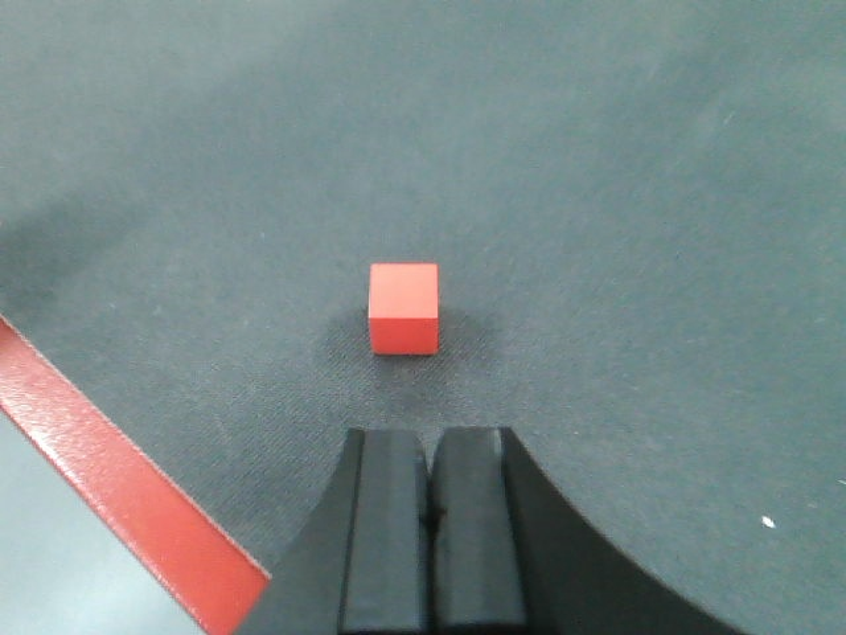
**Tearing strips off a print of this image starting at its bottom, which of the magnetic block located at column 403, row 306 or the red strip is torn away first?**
The red strip.

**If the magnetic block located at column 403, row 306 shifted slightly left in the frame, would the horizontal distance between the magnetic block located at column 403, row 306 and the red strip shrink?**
Yes.

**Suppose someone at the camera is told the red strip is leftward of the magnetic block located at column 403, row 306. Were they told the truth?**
Yes.

